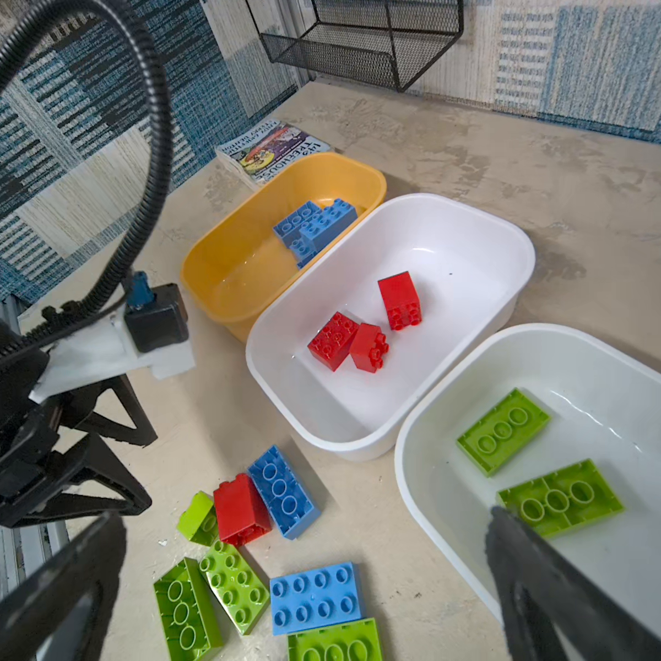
To blur out the lime green studded plastic brick @ <567, 499> for privacy, which half of the image can stay sharp, right or left?
A: right B: left
Answer: B
For an arm entering from the left edge of the camera's view, which of the lime green lego @ <185, 604> or the red lego @ <331, 342> is first in line?
A: the lime green lego B: the red lego
Answer: A
Measured horizontally, which side edge of the photo is a shorter distance from the lime green lego @ <185, 604>: left or right?
A: right B: left
Answer: B
Scanning sideways across the image, starting from which edge, left or right, would the lime green studded plastic brick @ <567, 499> turn up later?
A: right B: left
Answer: B
